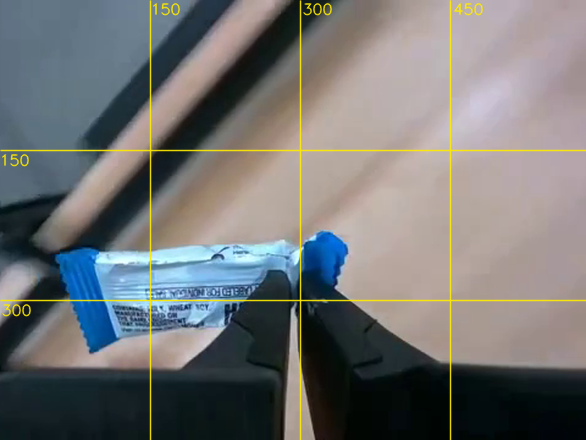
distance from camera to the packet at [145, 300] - 4.2 in
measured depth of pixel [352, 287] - 10.7 in
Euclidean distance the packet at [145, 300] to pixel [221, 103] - 6.7 in
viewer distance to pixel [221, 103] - 9.7 in
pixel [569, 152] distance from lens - 10.0 in
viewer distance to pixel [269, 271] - 4.1 in
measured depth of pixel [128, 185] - 10.0 in
